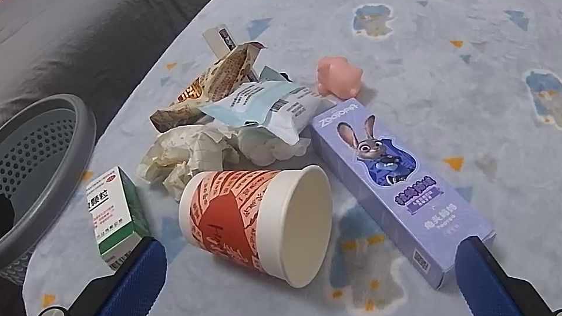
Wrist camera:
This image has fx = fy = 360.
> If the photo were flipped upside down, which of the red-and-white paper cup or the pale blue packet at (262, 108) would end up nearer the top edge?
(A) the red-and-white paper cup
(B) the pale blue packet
A
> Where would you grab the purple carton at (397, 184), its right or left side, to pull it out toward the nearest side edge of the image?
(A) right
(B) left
A
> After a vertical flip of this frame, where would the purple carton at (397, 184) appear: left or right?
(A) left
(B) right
B
